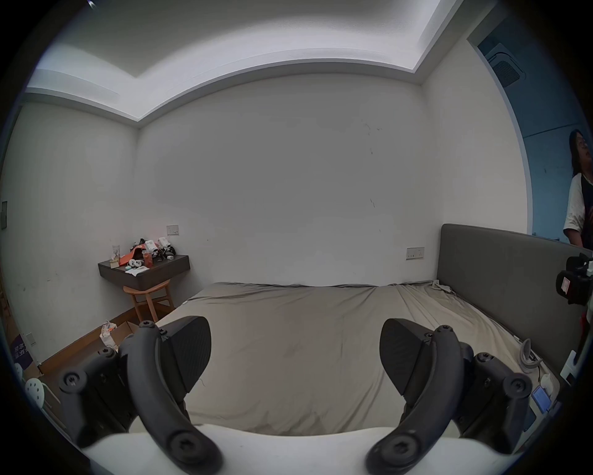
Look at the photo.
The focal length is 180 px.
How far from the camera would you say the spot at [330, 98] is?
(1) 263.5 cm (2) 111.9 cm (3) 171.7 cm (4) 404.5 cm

2

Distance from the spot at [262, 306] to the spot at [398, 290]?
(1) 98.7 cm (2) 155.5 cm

1

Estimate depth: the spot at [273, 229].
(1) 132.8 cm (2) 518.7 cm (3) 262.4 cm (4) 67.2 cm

1

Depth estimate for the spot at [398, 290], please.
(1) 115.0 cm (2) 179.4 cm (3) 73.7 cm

1

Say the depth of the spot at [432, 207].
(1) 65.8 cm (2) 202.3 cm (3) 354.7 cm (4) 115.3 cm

4

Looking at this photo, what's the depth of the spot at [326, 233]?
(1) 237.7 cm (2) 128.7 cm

2

